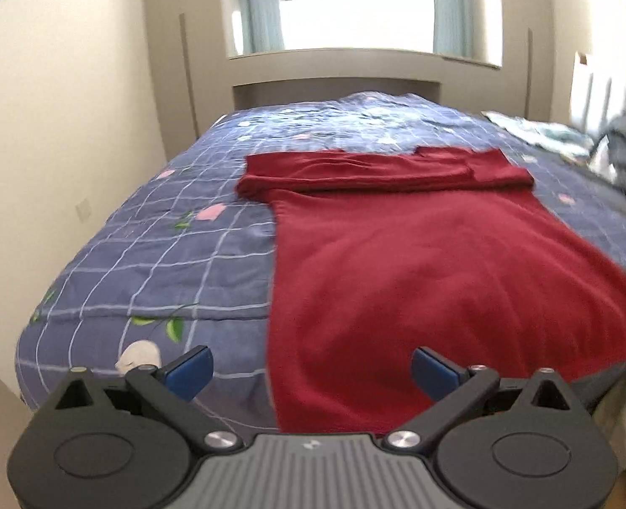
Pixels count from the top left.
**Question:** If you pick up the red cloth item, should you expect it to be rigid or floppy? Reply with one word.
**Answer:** Floppy

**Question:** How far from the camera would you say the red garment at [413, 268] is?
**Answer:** about 27.7 cm

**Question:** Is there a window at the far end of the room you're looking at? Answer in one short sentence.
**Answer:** Yes, there is a bright window beyond the bed.

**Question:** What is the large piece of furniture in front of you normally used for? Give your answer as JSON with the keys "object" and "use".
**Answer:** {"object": "bed", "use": "sleeping"}

